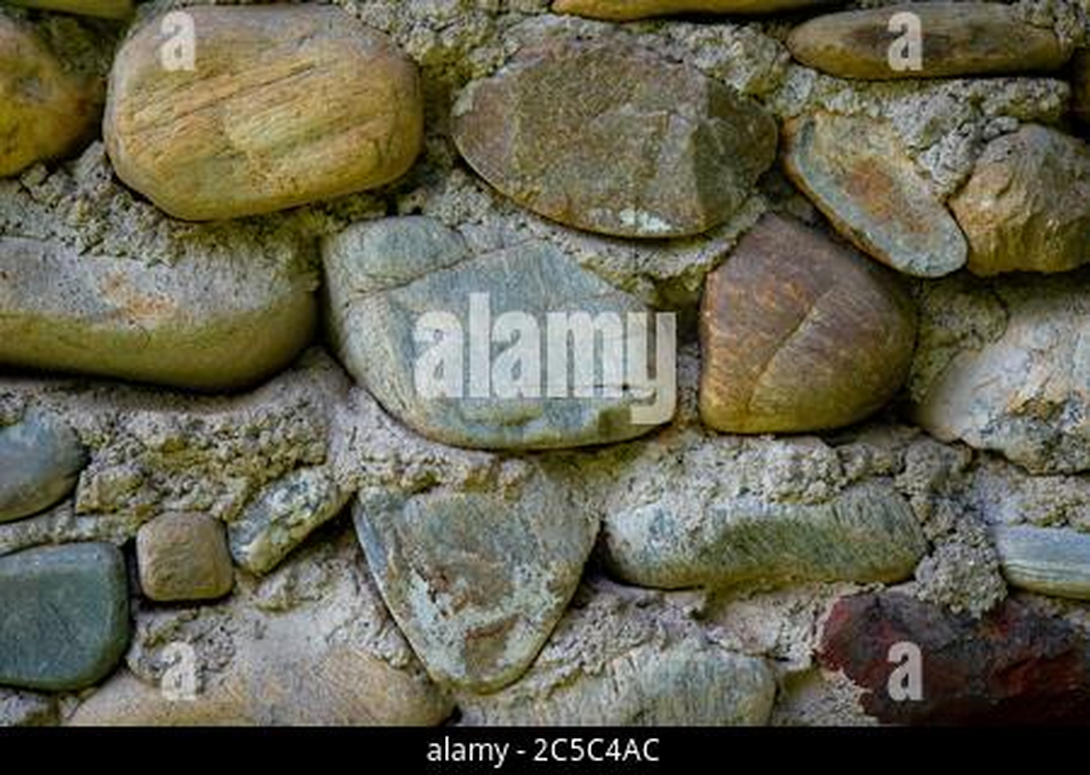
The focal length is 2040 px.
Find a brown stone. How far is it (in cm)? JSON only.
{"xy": [614, 139], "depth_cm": 125.2}
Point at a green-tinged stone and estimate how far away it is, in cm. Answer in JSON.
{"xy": [473, 303], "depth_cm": 125.2}
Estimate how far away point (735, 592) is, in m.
1.27
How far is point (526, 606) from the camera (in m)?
1.24
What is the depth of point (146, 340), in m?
1.24
